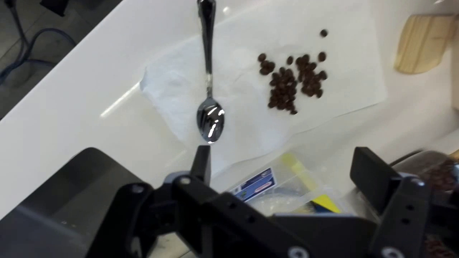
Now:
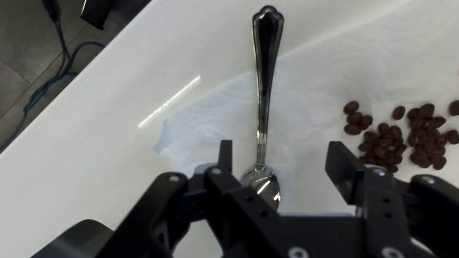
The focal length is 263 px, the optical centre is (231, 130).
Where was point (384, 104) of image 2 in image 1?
[281, 55]
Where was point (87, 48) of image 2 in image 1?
[47, 35]
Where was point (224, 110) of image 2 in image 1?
[183, 60]
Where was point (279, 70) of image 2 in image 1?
[216, 33]
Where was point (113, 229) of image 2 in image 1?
[108, 154]
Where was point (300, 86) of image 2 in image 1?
[230, 43]
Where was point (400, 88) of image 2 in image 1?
[288, 44]
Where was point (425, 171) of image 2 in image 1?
[311, 99]
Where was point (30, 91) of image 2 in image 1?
out of view
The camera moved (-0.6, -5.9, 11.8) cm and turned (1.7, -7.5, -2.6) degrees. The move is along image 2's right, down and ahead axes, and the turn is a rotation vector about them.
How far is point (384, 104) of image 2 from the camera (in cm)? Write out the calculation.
Same point in image 1: (281, 55)
Lens distortion: small
With the camera's turn undone = (281, 55) rotated by (-1.7, 7.5, 2.6) degrees = (321, 64)
Parallax in x = 321 - 384 = -63 px
Pixels from centre = 321 - 231 = 90 px
Depth = (focal length * move right - pixels from centre * move ahead) / parallax = (263 * (-0.6) - 90 * 11.8) / (-63) = (-157.8 - 1062) / (-63) = -1219.8 / (-63) = 19.4 cm
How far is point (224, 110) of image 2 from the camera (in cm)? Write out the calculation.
Same point in image 1: (183, 60)
Lens distortion: small
With the camera's turn undone = (183, 60) rotated by (-1.7, 7.5, 2.6) degrees = (221, 68)
Parallax in y = 68 - 110 = -42 px
Pixels from centre = 68 - 130 = -62 px
Depth = (focal length * move down - pixels from centre * move ahead) / parallax = (263 * (-5.9) - (-62) * 11.8) / (-42) = (-1551.7 - (-731.6)) / (-42) = -820.1 / (-42) = 19.5 cm
